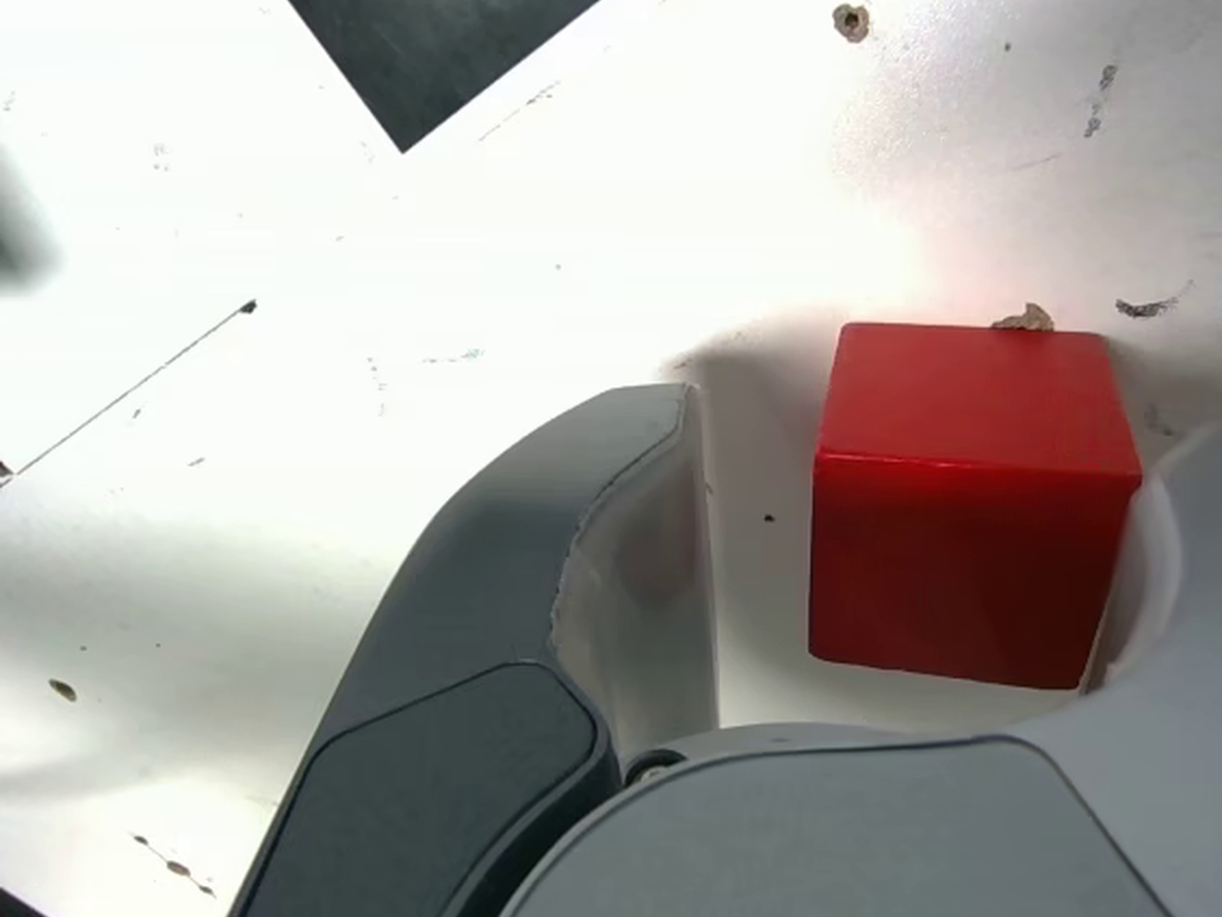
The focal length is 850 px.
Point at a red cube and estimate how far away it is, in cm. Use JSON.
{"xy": [976, 460], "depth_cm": 10.6}
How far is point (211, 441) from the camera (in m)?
0.20
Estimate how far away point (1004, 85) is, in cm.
11.6
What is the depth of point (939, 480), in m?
0.11
